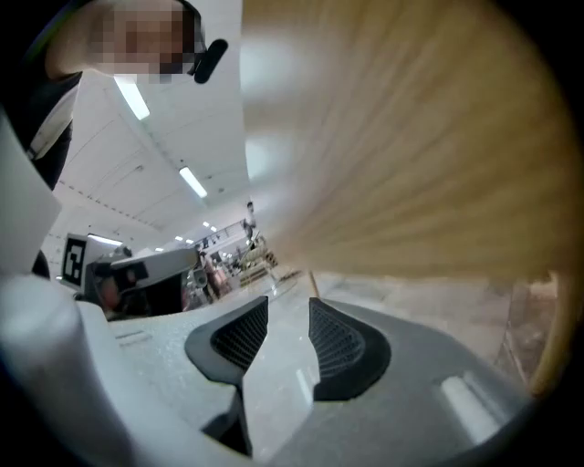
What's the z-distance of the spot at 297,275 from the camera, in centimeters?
154.9 cm
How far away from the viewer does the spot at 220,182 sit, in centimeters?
344.1 cm
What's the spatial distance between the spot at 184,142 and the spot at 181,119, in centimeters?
47.7 cm
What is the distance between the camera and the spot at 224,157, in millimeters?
2752 mm
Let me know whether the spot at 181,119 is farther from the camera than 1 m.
yes
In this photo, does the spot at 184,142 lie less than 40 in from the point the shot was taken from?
no
